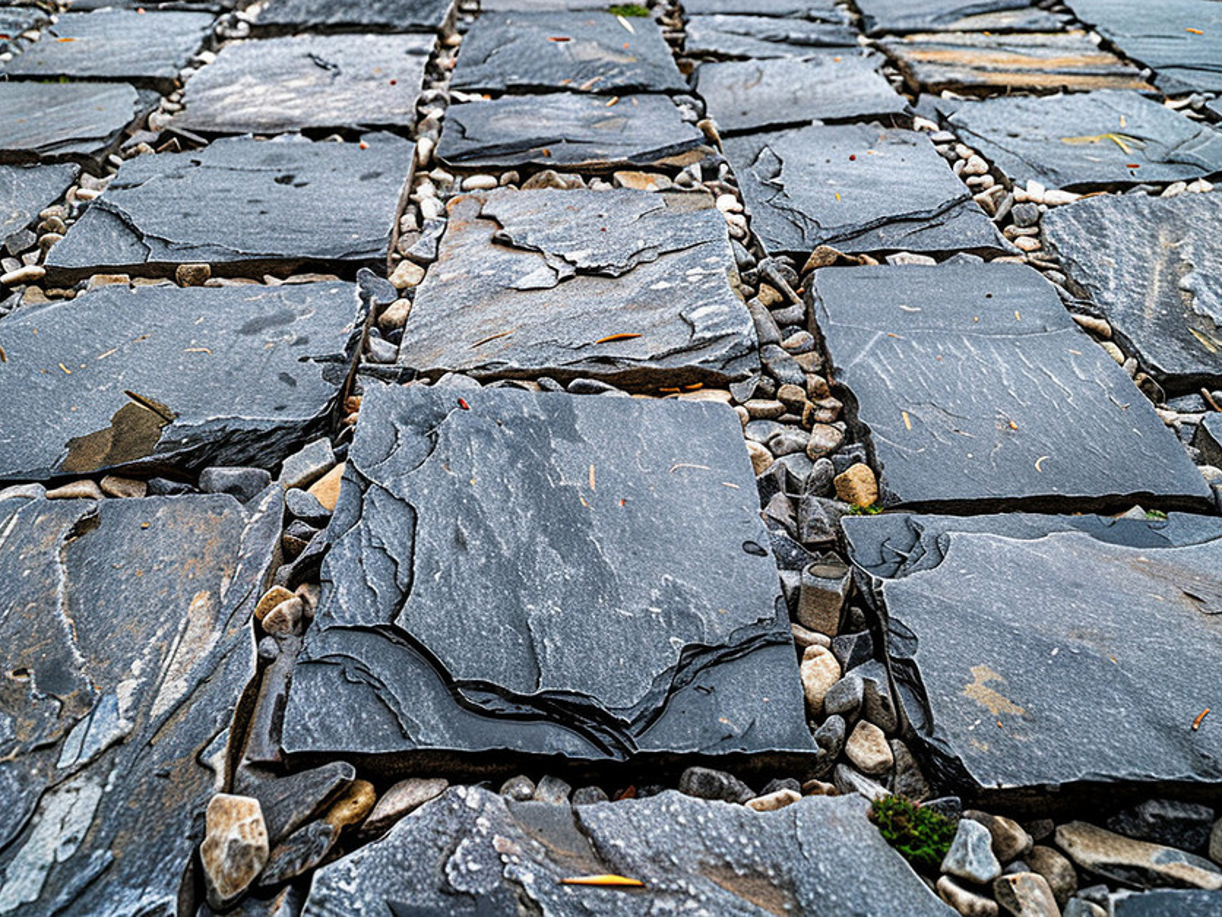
I'd like to know the width of the slate paving stone at (545, 590). Tell me briefly. -> Close to 0.297 m.
Could you tell me how far apart the slate paving stone at (545, 590) and the flat stone top at (566, 54) really are? Tell me briefly. -> Around 0.988 m, point to point.
Depth of the flat stone top at (566, 54) from the viewer? Tell me briefly. -> Roughly 1.515 m.
